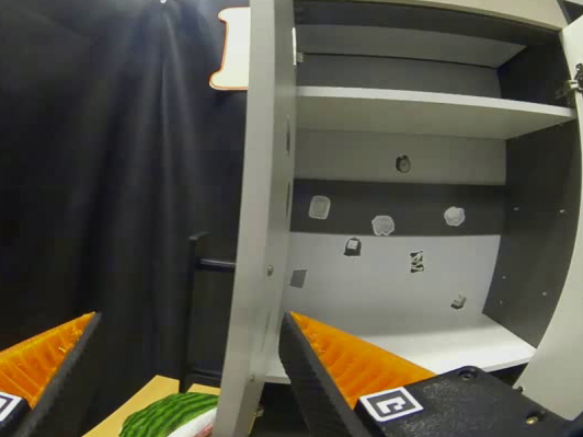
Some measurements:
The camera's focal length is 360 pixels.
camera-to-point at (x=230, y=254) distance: 107.3 centimetres.
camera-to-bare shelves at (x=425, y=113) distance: 48.8 centimetres.
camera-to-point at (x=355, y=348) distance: 12.3 centimetres.
